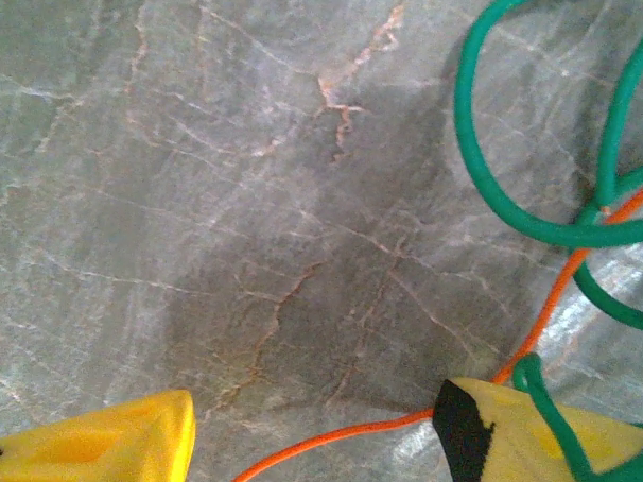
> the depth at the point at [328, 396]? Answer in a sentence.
Relative to the camera, the point at [328, 396] sits at a depth of 3.7 inches.
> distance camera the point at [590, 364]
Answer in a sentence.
Along the camera's viewing axis, the point at [590, 364] is 3.5 inches out.
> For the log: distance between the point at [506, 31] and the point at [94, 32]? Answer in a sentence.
From the point at [506, 31] to the point at [94, 32] it is 3.1 inches.
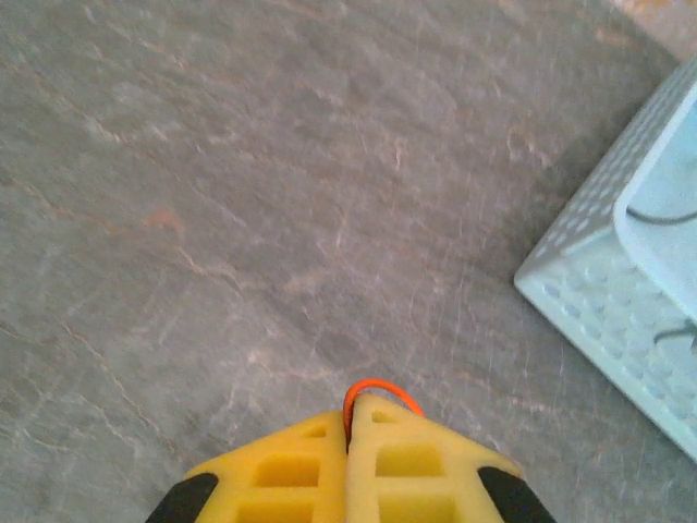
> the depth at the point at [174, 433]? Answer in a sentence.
Relative to the camera, the point at [174, 433] sits at a depth of 7.0 inches.
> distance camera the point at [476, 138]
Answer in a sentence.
Along the camera's viewing axis, the point at [476, 138] is 11.1 inches out.
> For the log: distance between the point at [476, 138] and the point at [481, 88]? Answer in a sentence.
From the point at [476, 138] to the point at [481, 88] it is 1.8 inches.
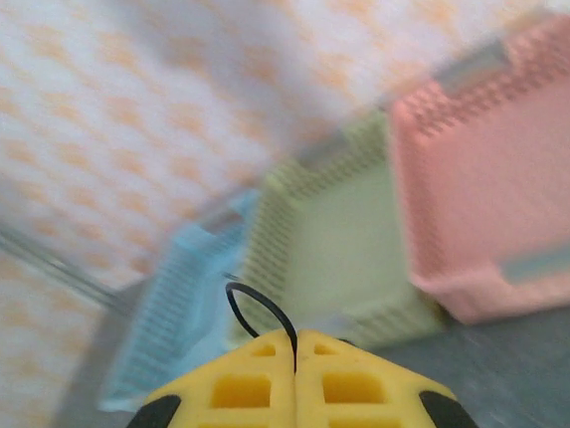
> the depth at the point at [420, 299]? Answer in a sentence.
Relative to the camera, the point at [420, 299] sits at a depth of 12.5 inches.
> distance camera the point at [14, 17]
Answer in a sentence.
Along the camera's viewing axis, the point at [14, 17] is 19.2 inches out.
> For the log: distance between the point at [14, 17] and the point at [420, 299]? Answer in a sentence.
From the point at [14, 17] to the point at [420, 299] it is 22.8 inches.
